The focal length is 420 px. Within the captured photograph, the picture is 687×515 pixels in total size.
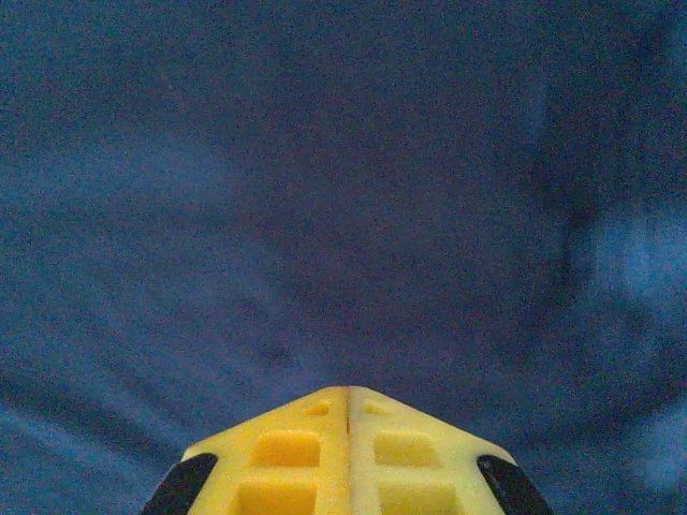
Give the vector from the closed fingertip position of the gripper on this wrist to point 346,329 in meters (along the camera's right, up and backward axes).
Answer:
(0.001, -0.001, -0.110)

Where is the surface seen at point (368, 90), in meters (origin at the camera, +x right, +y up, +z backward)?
(0.012, 0.075, -0.190)

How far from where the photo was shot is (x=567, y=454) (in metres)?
0.19

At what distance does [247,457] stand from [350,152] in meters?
0.15

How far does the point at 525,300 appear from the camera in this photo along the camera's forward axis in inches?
7.43

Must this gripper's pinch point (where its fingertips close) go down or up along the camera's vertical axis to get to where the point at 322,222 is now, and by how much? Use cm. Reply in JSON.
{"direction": "up", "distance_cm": 5.0}

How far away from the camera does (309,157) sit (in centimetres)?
19.8

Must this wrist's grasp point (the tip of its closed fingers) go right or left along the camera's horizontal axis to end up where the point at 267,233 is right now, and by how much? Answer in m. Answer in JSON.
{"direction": "left", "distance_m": 0.037}

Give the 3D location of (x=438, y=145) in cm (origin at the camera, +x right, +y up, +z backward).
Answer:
(4.3, 5.0, -18.8)

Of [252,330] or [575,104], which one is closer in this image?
[575,104]

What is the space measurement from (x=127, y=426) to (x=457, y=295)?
18.9 centimetres

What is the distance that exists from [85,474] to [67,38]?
23.5 cm

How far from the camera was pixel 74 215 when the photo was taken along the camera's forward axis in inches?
8.67

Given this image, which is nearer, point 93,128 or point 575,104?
point 575,104

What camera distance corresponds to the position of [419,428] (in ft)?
0.24

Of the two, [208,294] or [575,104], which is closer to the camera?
[575,104]

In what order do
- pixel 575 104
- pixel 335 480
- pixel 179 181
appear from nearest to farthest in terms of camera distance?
pixel 335 480
pixel 575 104
pixel 179 181

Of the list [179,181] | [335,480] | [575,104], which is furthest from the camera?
[179,181]

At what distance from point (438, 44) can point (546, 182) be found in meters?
0.08

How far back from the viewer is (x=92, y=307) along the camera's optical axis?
22.5 centimetres

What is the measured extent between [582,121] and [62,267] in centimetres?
26.4

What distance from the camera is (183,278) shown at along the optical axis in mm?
214

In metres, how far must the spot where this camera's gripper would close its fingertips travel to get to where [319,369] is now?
0.12

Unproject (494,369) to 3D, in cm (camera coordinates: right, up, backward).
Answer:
(7.1, -5.2, -19.4)

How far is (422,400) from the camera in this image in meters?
0.20

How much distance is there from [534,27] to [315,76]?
96 millimetres

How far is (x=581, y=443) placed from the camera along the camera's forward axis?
0.19 m
